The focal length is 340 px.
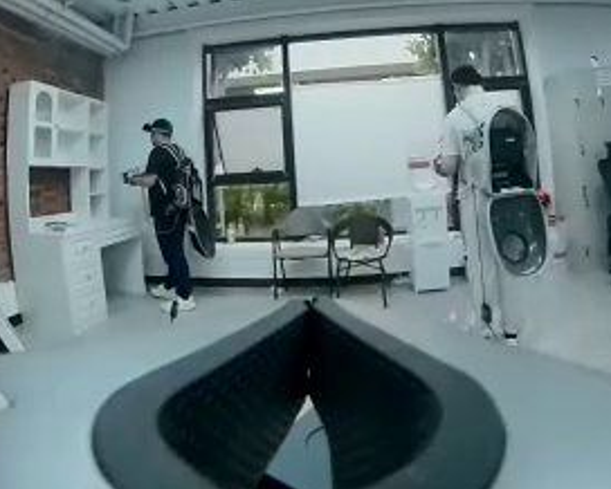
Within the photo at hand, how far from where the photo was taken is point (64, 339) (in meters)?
2.215

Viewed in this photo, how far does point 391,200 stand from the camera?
10.968ft

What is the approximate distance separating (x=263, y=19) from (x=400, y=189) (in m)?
2.268

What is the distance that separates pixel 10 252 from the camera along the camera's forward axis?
224.3cm

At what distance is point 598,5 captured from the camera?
7.544 ft

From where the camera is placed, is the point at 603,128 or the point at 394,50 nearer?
the point at 603,128

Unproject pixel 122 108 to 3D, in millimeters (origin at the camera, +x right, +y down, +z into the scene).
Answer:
(-2016, -1361, 3184)

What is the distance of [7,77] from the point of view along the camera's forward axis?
192.7 cm

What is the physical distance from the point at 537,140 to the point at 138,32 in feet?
14.351

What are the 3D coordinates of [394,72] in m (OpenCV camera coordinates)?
(0.916, -1.684, 3.014)

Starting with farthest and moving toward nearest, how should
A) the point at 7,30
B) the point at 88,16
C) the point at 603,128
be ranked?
the point at 88,16
the point at 603,128
the point at 7,30

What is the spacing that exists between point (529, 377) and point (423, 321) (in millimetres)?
862

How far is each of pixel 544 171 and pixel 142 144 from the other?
4169 mm

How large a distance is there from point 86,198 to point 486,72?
411.5cm

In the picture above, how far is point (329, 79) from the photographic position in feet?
10.153

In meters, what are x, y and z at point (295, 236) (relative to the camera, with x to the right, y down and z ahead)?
(-0.091, -0.066, 3.100)

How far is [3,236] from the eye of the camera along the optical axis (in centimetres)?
216.8

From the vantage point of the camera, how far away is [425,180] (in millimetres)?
2699

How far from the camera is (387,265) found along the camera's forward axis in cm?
315.2

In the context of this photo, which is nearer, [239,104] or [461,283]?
[461,283]

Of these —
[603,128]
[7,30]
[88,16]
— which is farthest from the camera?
[88,16]

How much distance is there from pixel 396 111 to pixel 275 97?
1255 mm

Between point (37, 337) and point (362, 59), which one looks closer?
point (37, 337)
